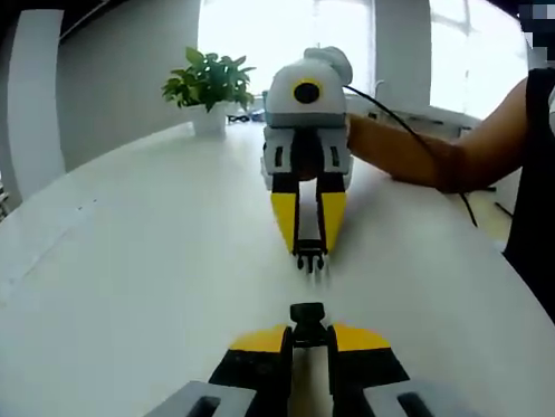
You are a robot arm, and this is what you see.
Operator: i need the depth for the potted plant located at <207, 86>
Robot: The depth is 72.4 centimeters.
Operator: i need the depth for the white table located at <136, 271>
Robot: The depth is 18.2 centimeters.
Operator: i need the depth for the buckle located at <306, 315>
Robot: The depth is 11.5 centimeters.
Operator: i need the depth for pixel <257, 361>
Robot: The depth is 7.3 centimeters.
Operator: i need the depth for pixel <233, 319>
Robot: The depth is 14.0 centimeters.
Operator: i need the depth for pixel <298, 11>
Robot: The depth is 171.7 centimeters.
